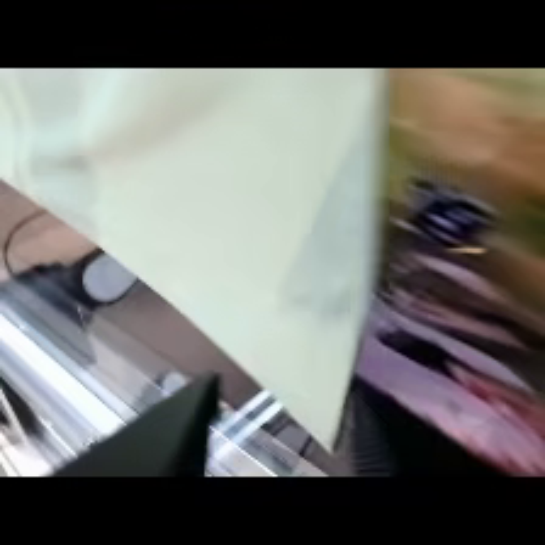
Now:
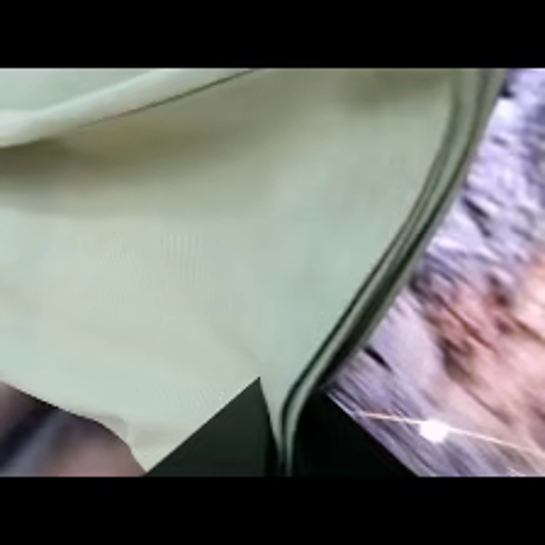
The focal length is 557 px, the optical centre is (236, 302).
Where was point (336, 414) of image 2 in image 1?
on the gripper
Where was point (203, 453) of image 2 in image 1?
on the gripper
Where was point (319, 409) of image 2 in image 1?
on the gripper
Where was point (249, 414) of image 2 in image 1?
on the gripper
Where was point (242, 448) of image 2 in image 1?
on the gripper
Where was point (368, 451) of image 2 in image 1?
on the gripper
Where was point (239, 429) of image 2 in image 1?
on the gripper
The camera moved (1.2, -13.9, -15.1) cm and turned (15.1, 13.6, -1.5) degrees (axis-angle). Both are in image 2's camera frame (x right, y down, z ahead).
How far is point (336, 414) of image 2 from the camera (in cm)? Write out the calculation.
Same point in image 1: it moves with the camera, so can't triangulate
Estimated depth ≈ 13.2 cm
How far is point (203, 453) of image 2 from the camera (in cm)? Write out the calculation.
Same point in image 1: it moves with the camera, so can't triangulate
Estimated depth ≈ 11.1 cm
